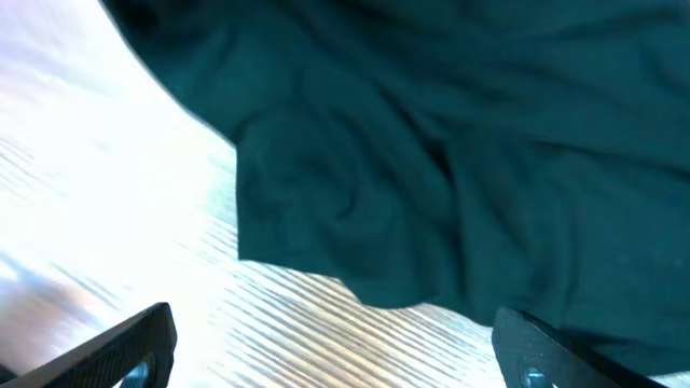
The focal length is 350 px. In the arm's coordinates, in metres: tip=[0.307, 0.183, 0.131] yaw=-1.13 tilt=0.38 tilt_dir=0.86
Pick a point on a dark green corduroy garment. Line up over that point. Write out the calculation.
Dark green corduroy garment: at (456, 129)
Where the gripper would land: (376, 228)
Error right in the picture ≈ 0.049 m
Error up in the picture ≈ 0.064 m
Picture right, in the arm's axes = (cos(yaw), sin(yaw)) = (cos(-1.13), sin(-1.13)) = (0.427, -0.904)
Picture up, in the arm's axes = (-sin(yaw), cos(yaw)) = (0.904, 0.427)
Move = error right · picture right + error up · picture up = 0.049 · (0.427, -0.904) + 0.064 · (0.904, 0.427) = (0.079, -0.017) m
Goal = tip + move = (0.307, 0.183) + (0.079, -0.017) = (0.386, 0.166) m
Distance to move = √(0.079² + (-0.017)²) = 0.081 m
Lined up before the move (within 0.02 m)? 0.081 ≥ 0.02, so no
